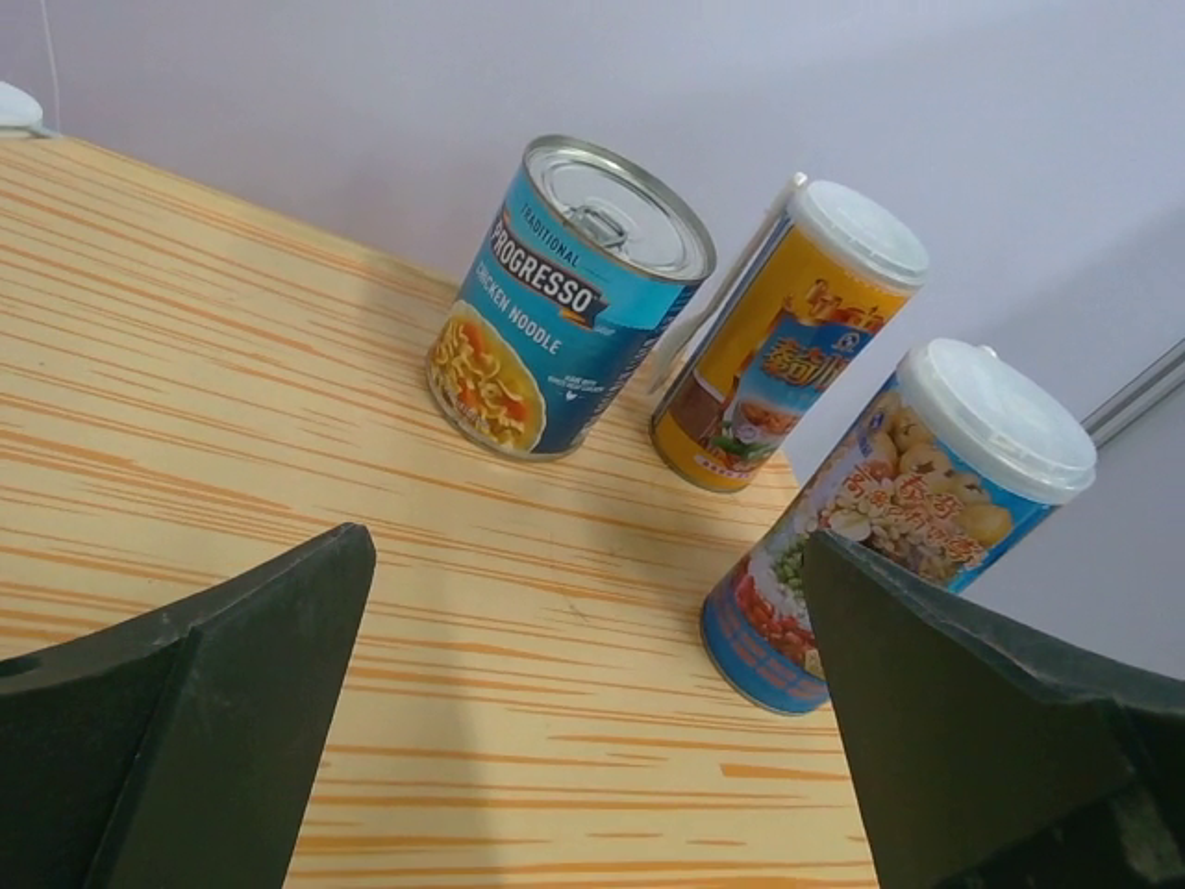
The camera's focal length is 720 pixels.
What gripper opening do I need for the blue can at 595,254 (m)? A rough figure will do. 0.08 m
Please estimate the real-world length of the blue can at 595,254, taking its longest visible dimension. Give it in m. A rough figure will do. 0.13 m
